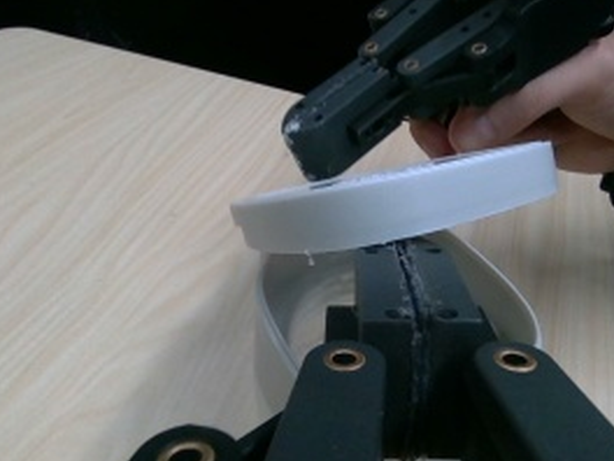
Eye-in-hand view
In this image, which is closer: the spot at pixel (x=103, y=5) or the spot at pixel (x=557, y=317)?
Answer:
spot at pixel (x=557, y=317)
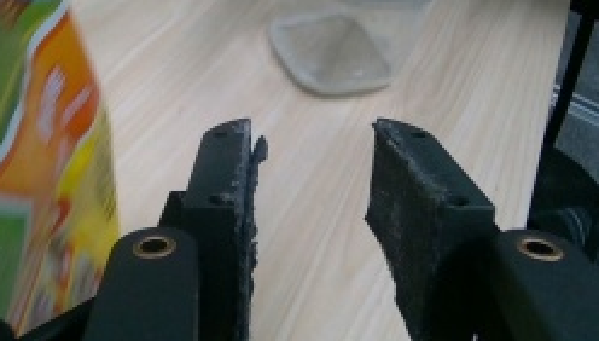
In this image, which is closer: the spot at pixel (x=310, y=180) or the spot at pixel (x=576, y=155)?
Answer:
spot at pixel (x=310, y=180)
